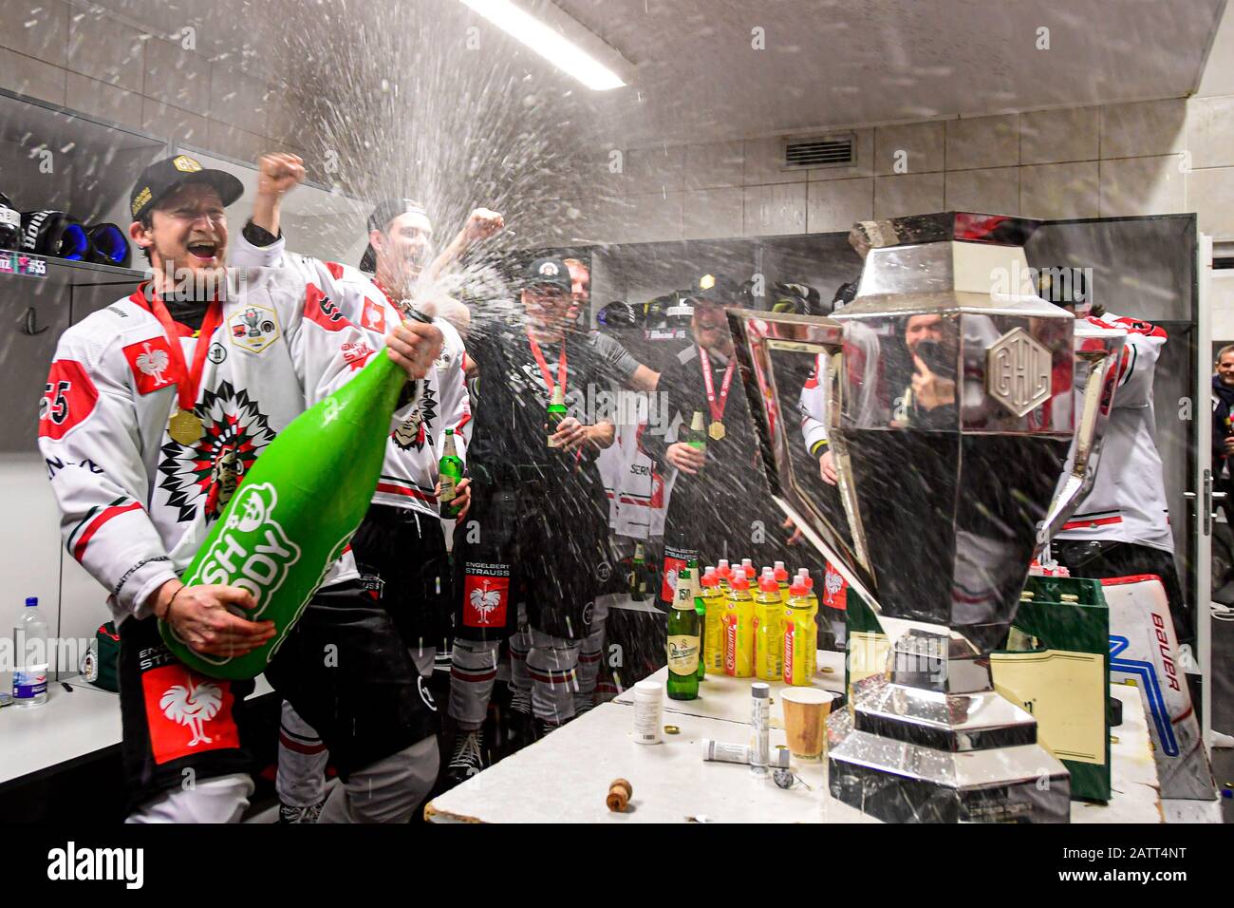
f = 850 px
> Find the true width of the green beer bottle at (295, 513). (Unit: m)
0.21
> From the silver trophy at (937, 494), how far is the medal ribbon at (197, 351) in m?
1.37
> Please tell me the depth of the silver trophy at (937, 494) as seen from the camera. (Unit: m)
1.09
> how long is the thing, the silver trophy at (937, 494)
(Unit: m)
0.79
> Width of the silver trophy at (937, 494) please. (Unit: m)
0.40
